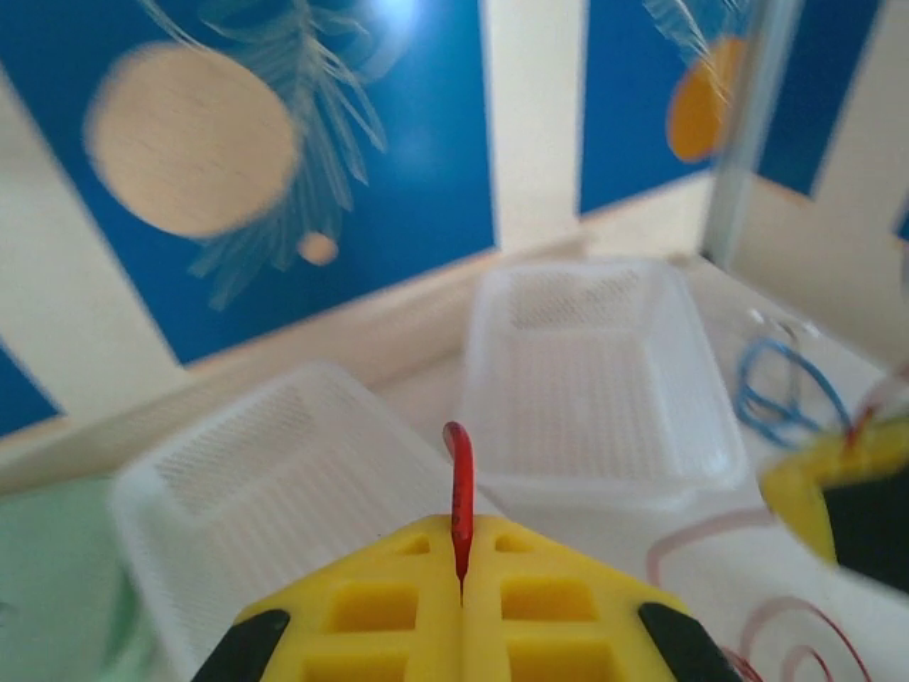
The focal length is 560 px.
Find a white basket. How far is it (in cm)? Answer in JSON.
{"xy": [594, 405], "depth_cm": 68.5}
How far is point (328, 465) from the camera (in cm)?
65.6
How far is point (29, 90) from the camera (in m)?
0.432
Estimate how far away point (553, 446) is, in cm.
64.7
